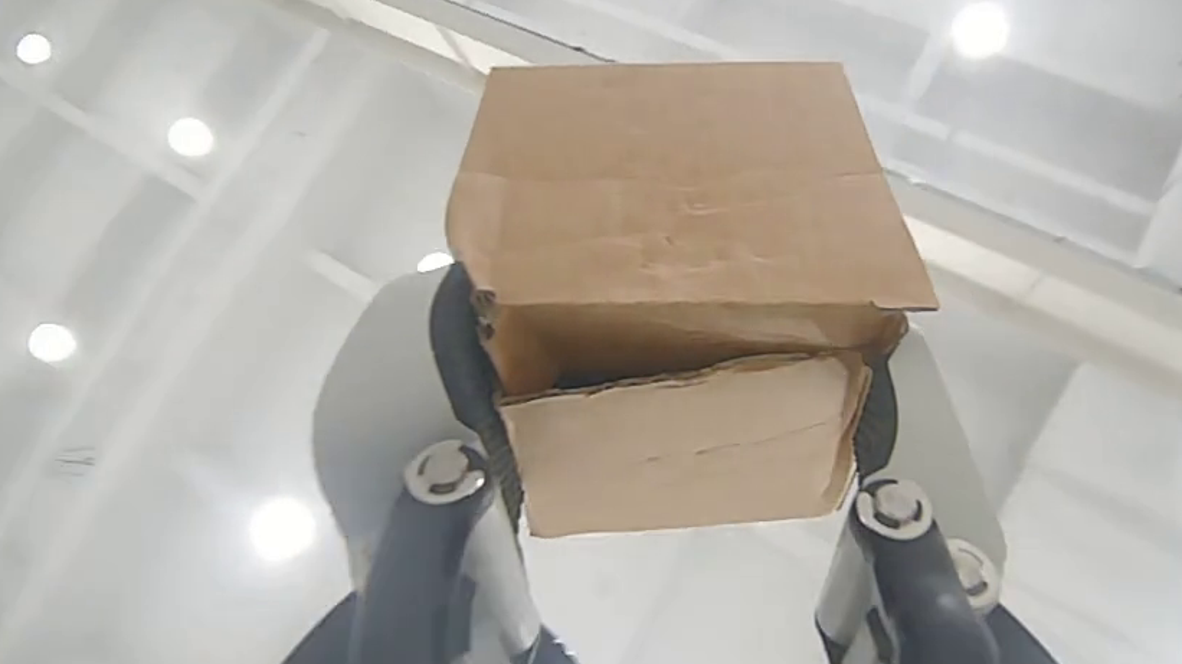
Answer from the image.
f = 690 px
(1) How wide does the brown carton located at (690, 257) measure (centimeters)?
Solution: Best guess: 7.2 centimeters.
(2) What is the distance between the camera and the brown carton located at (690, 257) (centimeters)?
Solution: That's 11.4 centimeters.
